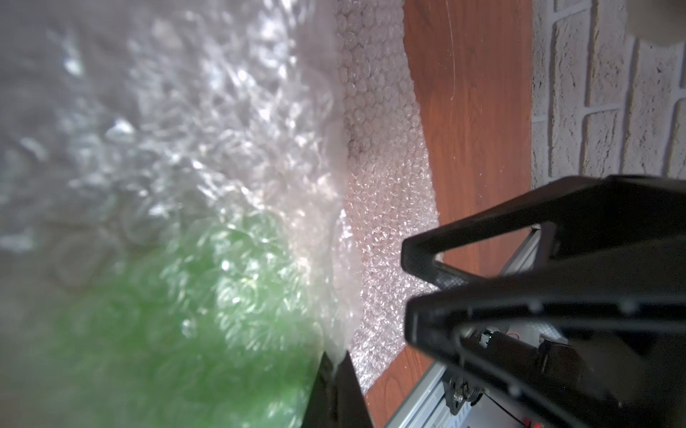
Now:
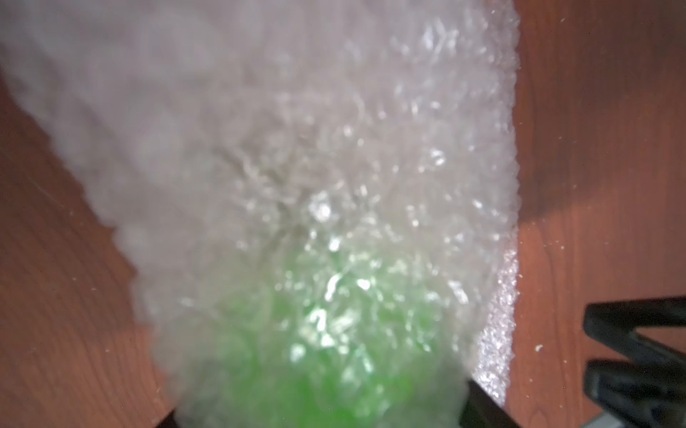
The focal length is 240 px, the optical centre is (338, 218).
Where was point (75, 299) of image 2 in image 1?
out of view
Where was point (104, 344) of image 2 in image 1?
out of view
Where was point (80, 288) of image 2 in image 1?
out of view
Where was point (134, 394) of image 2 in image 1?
out of view
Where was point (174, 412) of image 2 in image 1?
moved
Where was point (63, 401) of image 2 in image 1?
out of view
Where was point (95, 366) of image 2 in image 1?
out of view
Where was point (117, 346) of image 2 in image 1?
out of view
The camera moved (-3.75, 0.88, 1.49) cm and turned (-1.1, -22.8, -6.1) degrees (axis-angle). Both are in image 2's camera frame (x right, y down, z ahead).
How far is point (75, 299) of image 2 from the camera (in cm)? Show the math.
In image 1: out of view, so can't triangulate
Depth ≈ 10.7 cm
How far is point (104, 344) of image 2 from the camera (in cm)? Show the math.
In image 1: out of view, so can't triangulate
Depth ≈ 11.3 cm
